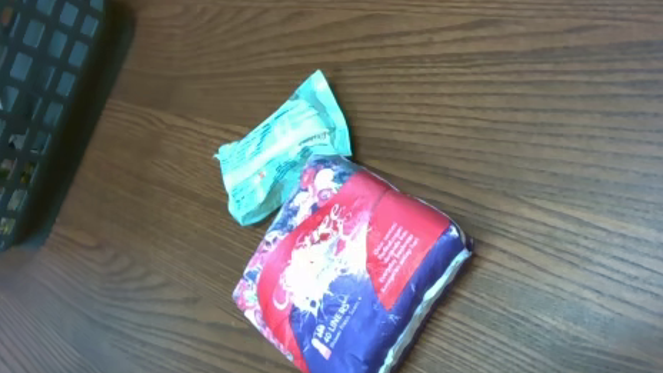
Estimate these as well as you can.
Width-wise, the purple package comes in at 5 in.
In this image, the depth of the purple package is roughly 11 in.
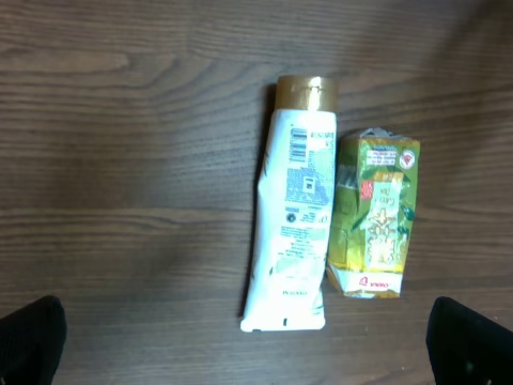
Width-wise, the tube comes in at 2 in.
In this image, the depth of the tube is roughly 11 in.
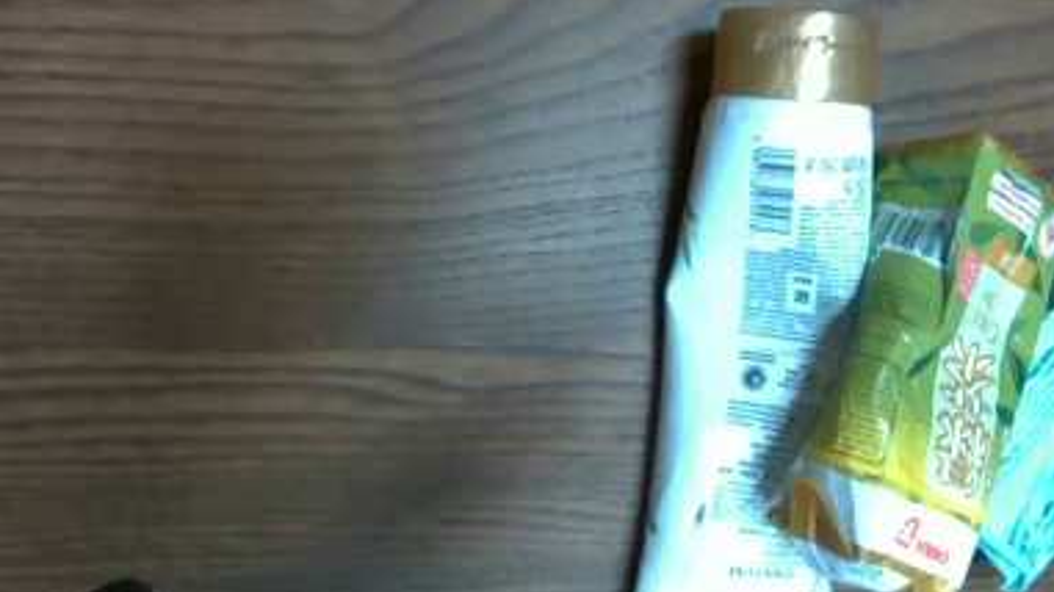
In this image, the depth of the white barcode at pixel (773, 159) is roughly 10 in.
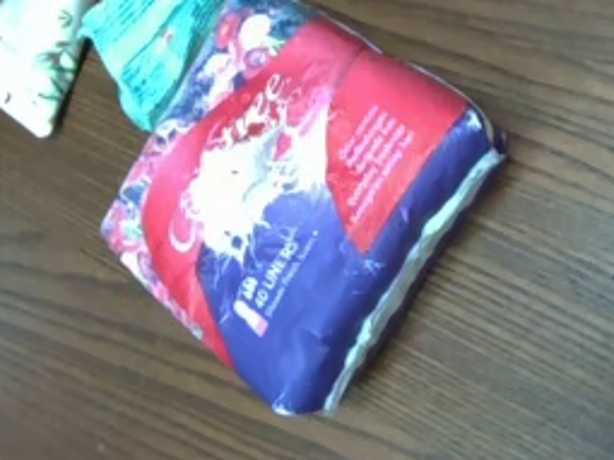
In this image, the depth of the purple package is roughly 11 in.
